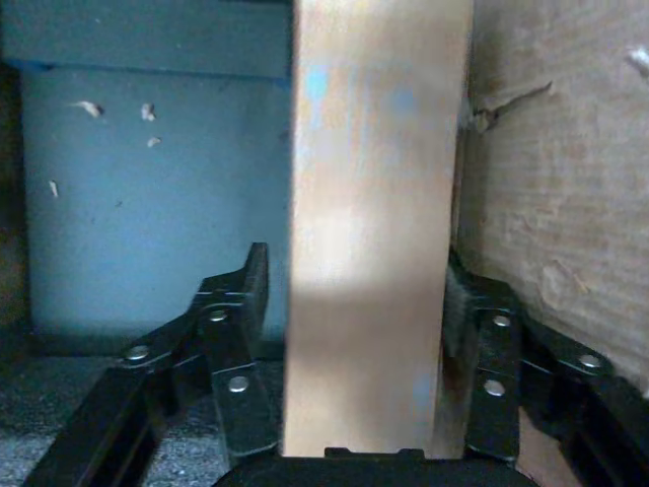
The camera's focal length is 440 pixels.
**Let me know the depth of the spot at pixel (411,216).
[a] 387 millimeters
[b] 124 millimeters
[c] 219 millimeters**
[b]

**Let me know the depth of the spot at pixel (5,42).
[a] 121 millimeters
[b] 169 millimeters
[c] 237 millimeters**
[c]

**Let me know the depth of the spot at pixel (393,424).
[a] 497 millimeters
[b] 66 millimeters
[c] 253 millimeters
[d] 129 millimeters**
[d]

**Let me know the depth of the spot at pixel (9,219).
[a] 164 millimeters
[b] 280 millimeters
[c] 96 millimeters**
[b]

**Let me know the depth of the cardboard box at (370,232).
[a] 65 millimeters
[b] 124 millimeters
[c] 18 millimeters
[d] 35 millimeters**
[b]

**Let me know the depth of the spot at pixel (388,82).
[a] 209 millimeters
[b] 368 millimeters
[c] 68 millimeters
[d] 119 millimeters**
[d]

